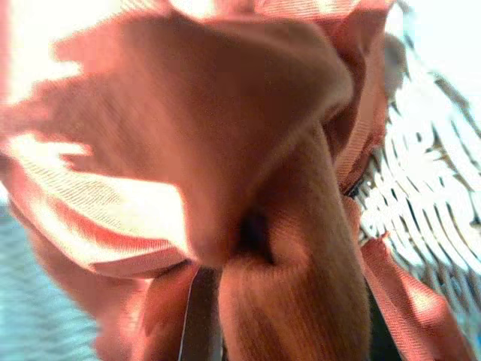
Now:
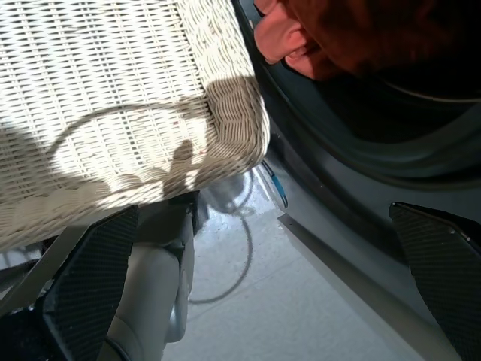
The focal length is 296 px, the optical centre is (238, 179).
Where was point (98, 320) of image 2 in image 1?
on the gripper
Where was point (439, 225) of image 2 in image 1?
on the gripper
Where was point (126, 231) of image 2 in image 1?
on the gripper
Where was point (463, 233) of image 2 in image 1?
on the gripper
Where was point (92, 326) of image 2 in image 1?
on the gripper
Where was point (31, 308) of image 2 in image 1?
on the gripper
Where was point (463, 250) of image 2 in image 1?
on the gripper
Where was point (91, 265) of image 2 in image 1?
on the gripper
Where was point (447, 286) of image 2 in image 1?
on the gripper
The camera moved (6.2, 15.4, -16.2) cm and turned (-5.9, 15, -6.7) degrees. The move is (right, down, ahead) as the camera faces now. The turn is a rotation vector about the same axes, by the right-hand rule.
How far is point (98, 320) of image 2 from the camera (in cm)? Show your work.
In image 1: it moves with the camera, so can't triangulate
Depth ≈ 7.7 cm
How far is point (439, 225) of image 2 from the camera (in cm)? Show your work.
In image 1: it moves with the camera, so can't triangulate
Depth ≈ 7.8 cm
